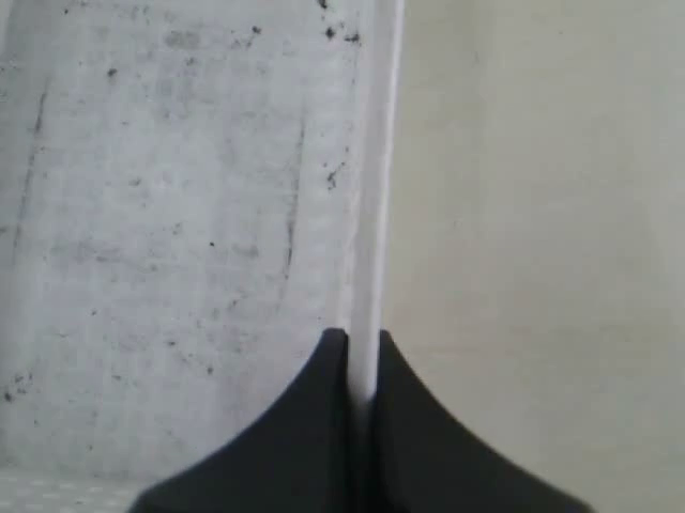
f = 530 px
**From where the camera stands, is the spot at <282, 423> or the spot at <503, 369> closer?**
the spot at <282, 423>

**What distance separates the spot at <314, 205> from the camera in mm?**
about 173 mm

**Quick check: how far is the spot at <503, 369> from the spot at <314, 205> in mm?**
about 80 mm

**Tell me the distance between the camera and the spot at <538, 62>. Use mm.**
about 180 mm

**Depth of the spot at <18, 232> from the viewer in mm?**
about 174 mm

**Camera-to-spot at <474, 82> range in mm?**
about 179 mm

